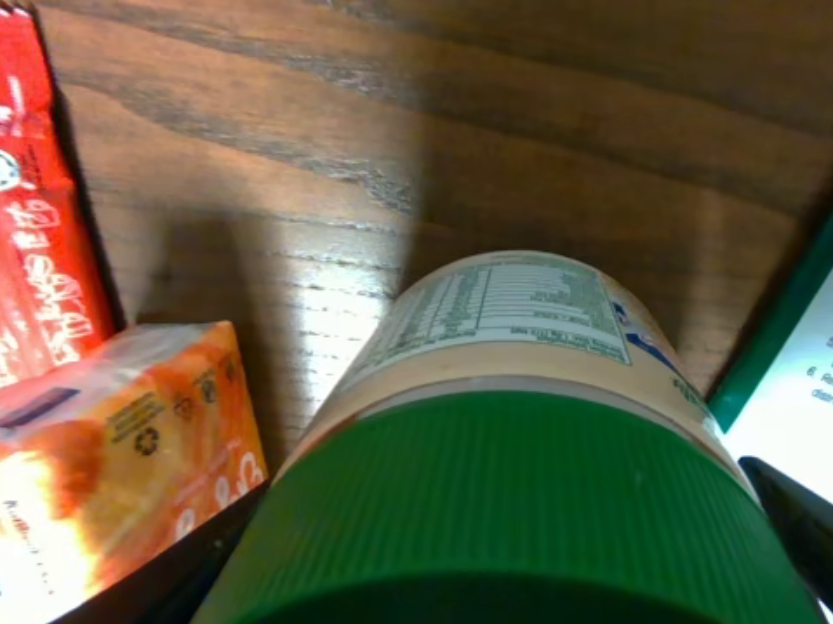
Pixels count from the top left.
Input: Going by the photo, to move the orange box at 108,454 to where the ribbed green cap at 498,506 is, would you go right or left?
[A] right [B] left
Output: [A] right
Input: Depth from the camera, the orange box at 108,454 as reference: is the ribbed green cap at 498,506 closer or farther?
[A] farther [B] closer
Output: [B] closer
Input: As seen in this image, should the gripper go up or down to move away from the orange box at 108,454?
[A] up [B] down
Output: [B] down
